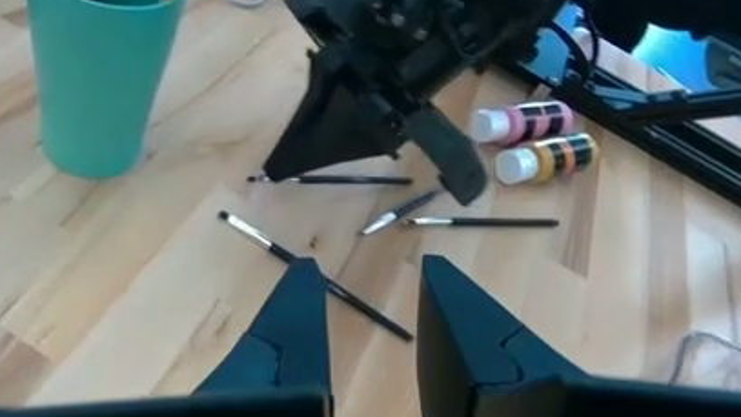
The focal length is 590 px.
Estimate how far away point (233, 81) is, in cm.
45.2
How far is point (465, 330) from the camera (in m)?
0.079
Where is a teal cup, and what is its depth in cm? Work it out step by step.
Position in the image: (101, 46)
Edge pixels: (34, 50), (173, 36)
Apparent span = √((173 − 34)² + (50 − 36)²) = 140 px
Real span ≈ 6.8 cm
Distance from the camera = focal length × real span ÷ apparent span = 590 × 6.8 ÷ 140 = 28.7 cm
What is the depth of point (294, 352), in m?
0.074
